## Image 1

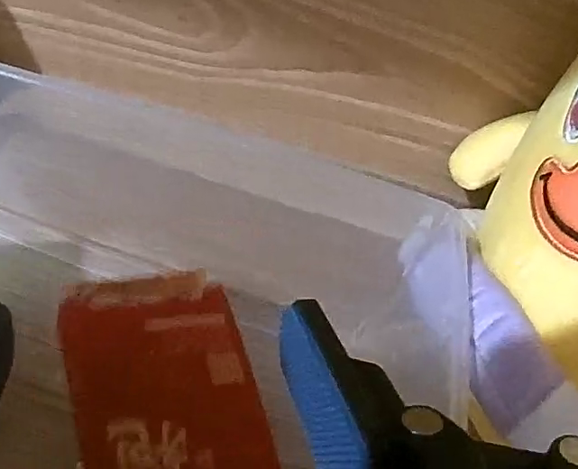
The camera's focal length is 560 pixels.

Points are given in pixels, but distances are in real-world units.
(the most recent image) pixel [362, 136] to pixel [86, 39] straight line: 14.8 cm
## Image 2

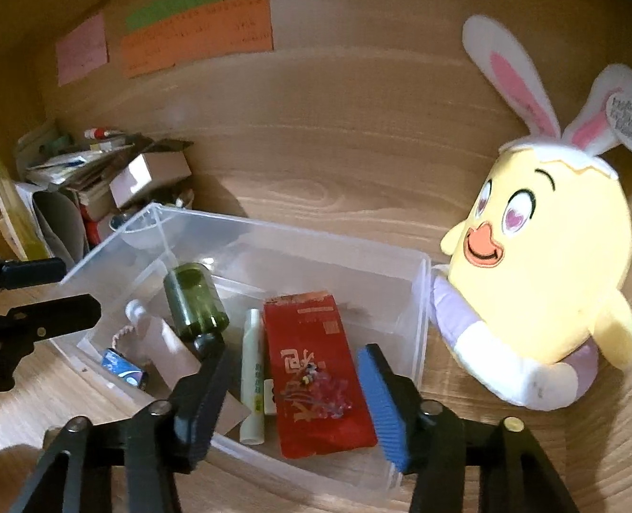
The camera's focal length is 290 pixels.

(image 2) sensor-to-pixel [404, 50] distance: 19.6 cm
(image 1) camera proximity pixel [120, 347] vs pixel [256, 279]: pixel [120, 347]
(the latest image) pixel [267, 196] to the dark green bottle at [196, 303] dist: 16.4 cm
